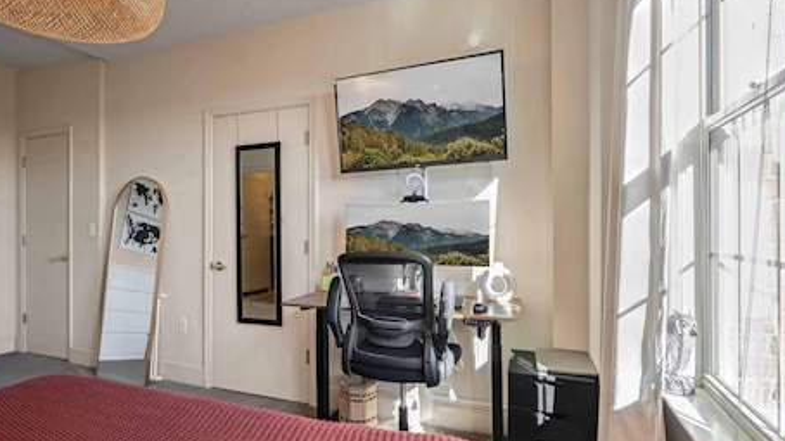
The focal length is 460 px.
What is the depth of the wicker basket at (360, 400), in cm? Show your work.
Edge pixels: (357, 376), (357, 424)
True size ≈ 28.8 cm
Size in pixels = 424 − 376 = 48 px
Depth = focal length × true size / size in pixels = 460 × 28.8 / 48 = 276.0 cm
